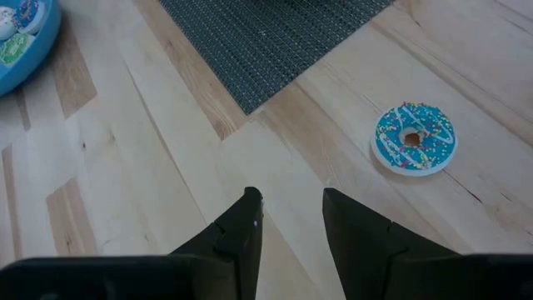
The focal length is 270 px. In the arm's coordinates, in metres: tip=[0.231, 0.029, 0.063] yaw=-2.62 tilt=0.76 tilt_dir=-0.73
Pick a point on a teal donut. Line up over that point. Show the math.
Teal donut: at (415, 137)
Where the gripper would land: (317, 219)
Error right in the picture ≈ 0.066 m
Error up in the picture ≈ 0.049 m
Picture right, in the arm's axes = (cos(yaw), sin(yaw)) = (cos(-2.62), sin(-2.62)) = (-0.867, -0.498)
Picture up, in the arm's axes = (-sin(yaw), cos(yaw)) = (0.498, -0.867)
Move = error right × picture right + error up × picture up = 0.066 × (-0.867, -0.498) + 0.049 × (0.498, -0.867) = (-0.033, -0.075) m
Goal = tip + move = (0.231, 0.029) + (-0.033, -0.075) = (0.198, -0.046) m
Distance to move = √((-0.033)² + (-0.075)²) = 0.082 m
Lined up already (within 0.02 m)? 0.082 ≥ 0.02, so no
